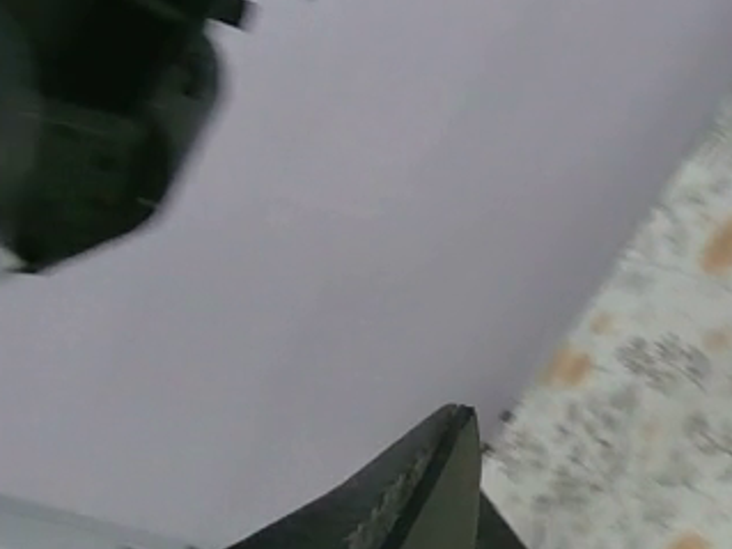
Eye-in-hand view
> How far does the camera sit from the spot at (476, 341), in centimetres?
Around 80.3 centimetres.
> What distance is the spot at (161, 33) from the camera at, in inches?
I'd estimate 7.6 inches.
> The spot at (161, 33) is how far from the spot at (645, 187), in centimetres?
~66.5 centimetres
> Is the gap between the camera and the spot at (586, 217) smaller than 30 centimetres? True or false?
false
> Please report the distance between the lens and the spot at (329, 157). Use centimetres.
The depth is 75.6 centimetres.
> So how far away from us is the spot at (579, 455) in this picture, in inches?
Roughly 23.8 inches from the viewpoint.
